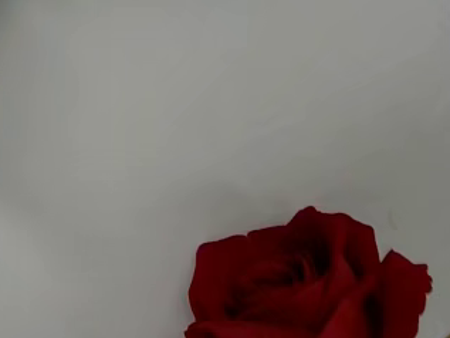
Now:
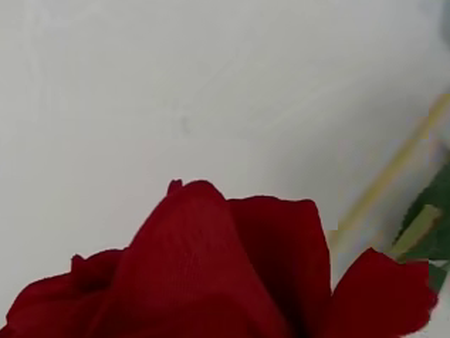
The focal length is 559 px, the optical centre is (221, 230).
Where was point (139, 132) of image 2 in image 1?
hidden
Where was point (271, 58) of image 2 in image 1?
out of view
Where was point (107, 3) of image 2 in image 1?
[309, 104]
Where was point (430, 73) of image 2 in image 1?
out of view
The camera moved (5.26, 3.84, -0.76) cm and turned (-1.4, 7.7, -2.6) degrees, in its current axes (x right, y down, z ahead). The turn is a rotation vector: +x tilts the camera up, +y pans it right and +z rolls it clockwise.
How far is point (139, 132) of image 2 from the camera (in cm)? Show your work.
In image 1: hidden, so can't triangulate
Depth by eye ≈ 23.5 cm
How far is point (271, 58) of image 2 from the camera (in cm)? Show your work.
In image 1: out of view, so can't triangulate
Depth by eye ≈ 24.2 cm
